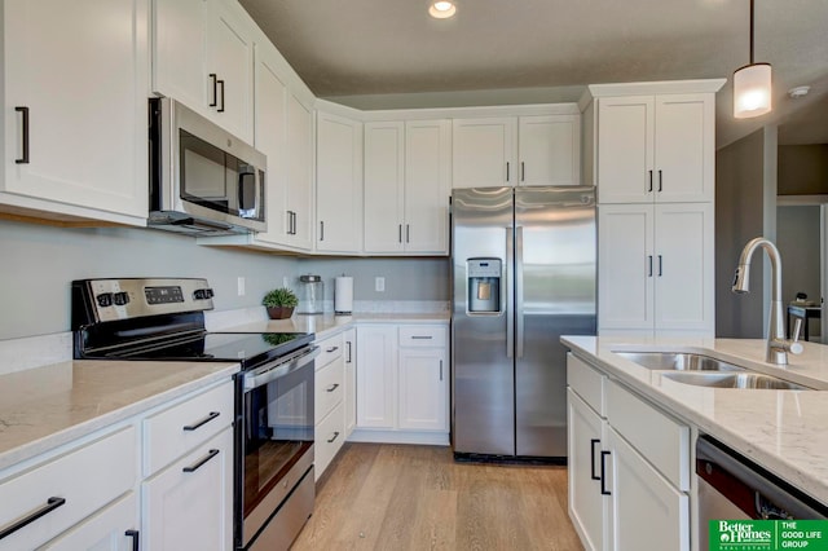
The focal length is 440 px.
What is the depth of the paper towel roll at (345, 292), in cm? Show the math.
Endpoints: (343, 275), (343, 314)
Real size ~ 30.7 cm
Apparent size = 314 - 275 = 39 px
Distance from the camera = focal length * real size / apparent size = 440 * 30.7 / 39 = 346.4 cm
